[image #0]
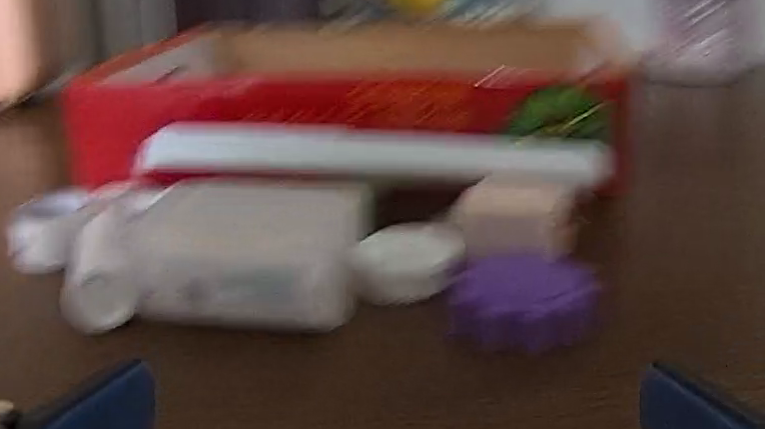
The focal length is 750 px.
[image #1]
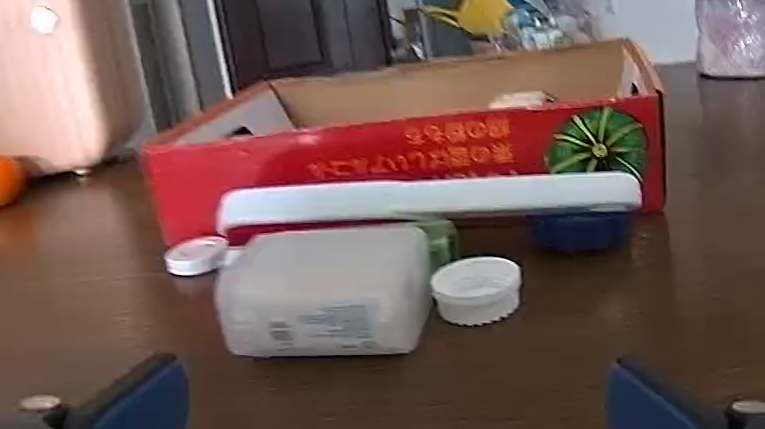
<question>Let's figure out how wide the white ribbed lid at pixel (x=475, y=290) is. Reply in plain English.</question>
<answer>That'd be about 0.041m.</answer>
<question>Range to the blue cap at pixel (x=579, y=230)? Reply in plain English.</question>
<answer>I'd say 0.371m.</answer>
